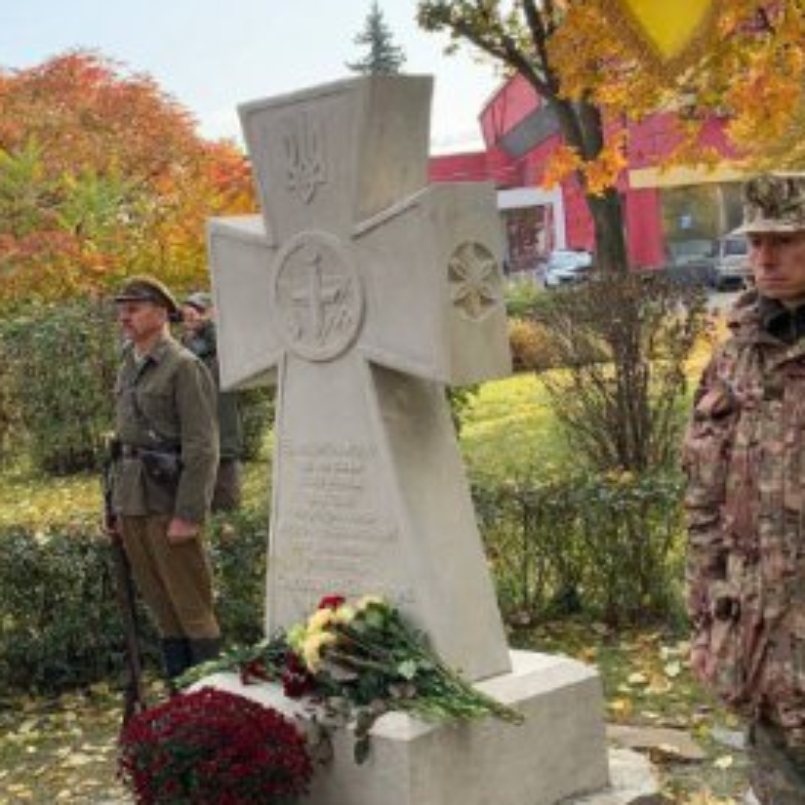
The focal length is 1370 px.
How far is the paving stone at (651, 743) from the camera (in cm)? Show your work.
Endpoints: (609, 741), (705, 749)
True size ≈ 37.3 cm
Size in pixels = √((705 − 609)² + (749 − 741)²) = 96 px
Depth = focal length × true size ÷ size in pixels = 1370 × 37.3 ÷ 96 = 532.3 cm
